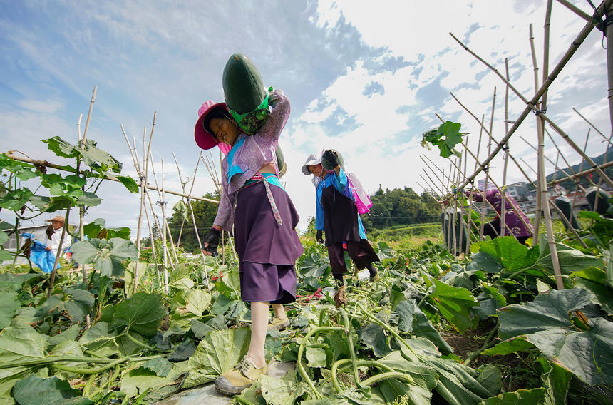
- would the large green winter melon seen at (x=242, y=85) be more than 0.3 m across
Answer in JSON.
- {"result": false}
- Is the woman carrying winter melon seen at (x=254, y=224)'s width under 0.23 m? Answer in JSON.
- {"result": false}
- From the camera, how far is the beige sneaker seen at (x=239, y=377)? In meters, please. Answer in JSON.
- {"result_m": 1.36}
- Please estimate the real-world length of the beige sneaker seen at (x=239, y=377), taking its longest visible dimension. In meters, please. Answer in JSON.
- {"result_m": 0.25}
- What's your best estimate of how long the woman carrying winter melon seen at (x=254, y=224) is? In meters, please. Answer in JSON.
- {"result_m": 1.54}
